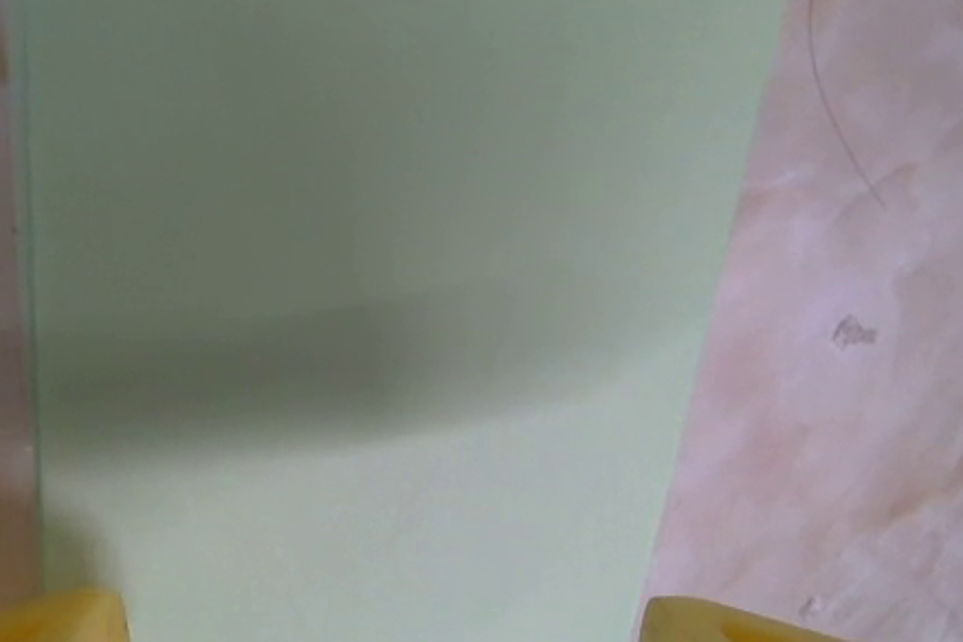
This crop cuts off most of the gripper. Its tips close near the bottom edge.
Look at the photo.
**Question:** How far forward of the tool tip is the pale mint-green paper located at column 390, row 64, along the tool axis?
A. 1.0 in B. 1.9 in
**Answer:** A. 1.0 in

